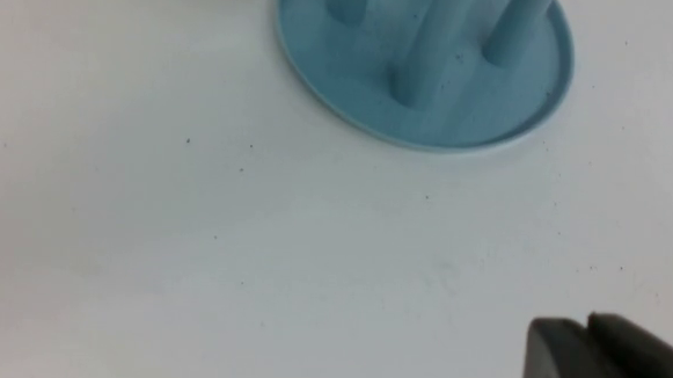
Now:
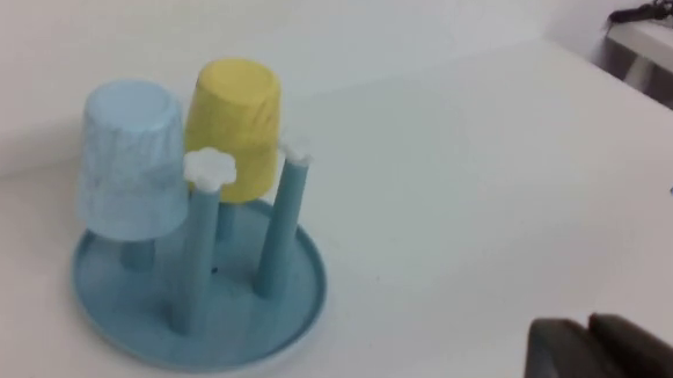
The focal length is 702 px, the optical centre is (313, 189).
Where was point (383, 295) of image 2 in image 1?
[638, 71]
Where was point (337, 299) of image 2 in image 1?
[584, 74]
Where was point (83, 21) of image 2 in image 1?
out of view
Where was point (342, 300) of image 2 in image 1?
[589, 76]
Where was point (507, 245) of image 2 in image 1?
out of view
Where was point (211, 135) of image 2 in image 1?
out of view
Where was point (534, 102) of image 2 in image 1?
out of view
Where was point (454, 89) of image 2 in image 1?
out of view
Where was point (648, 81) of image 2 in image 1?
out of view
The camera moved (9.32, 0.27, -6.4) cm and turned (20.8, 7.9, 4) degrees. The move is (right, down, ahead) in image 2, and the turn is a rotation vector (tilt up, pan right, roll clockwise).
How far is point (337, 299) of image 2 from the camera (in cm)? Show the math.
In image 1: (584, 74)
Lens distortion: small
Without the rotation = (584, 74) rotated by (-20.8, -7.9, -4) degrees = (478, 317)
Disparity in x = 478 - 337 = 141 px
Pixels from centre = 478 - 313 = 165 px
Depth = (focal length · move right - pixels from centre · move ahead) / disparity = (702 · 9.32 - 165 · (-6.4)) / 141 = (6542.64 - (-1056)) / 141 = 7598.64 / 141 = 53.9 cm
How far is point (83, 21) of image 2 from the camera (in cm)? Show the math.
In image 1: out of view, so can't triangulate
Depth ≈ 60.0 cm
